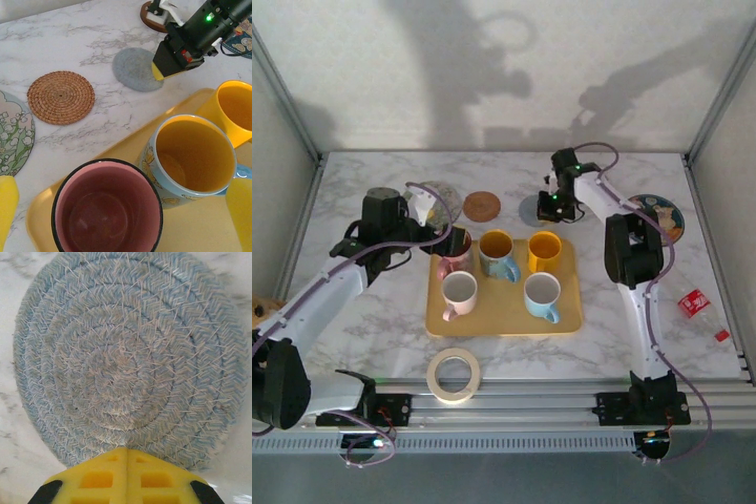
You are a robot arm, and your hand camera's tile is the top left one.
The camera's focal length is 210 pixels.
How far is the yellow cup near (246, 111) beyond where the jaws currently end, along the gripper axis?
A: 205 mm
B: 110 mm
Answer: A
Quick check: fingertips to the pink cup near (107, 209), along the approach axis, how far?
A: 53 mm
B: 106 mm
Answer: B
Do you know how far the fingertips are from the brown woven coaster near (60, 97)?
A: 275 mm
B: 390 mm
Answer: A
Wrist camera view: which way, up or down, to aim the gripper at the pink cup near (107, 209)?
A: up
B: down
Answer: B
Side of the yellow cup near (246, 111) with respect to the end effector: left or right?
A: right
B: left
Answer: A
